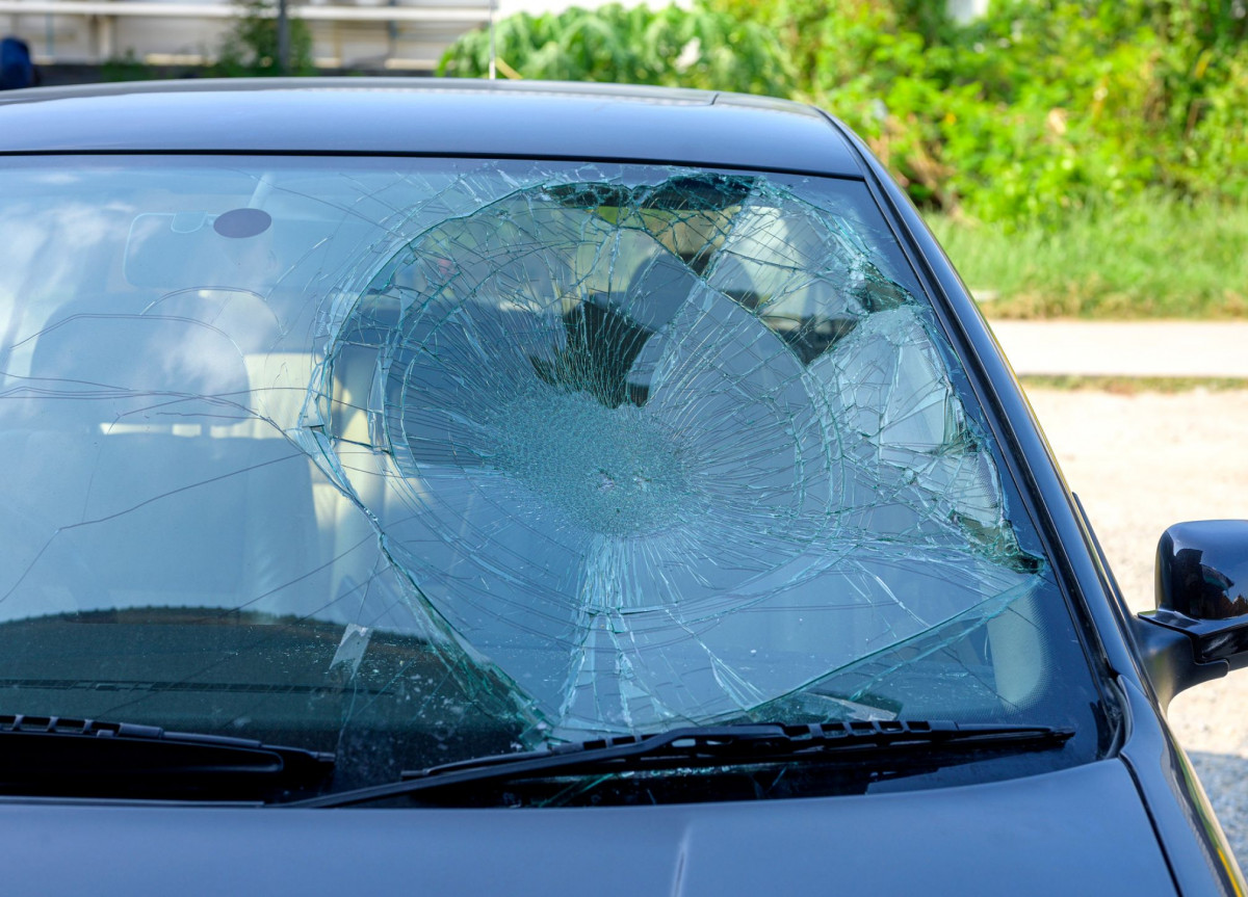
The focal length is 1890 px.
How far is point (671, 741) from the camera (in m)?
1.719
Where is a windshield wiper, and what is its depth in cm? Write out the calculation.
Pixel: (713, 752)
Edges: (295, 801), (1069, 733)
Size in the image = √((1069 − 295)² + (801 − 733)²) = 777 px
Physical size ≈ 71.0 cm
Depth = focal length × physical size ÷ size in the image = 1890 × 71.0 ÷ 777 = 172.7 cm
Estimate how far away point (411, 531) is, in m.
1.960
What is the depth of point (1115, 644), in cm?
186.5
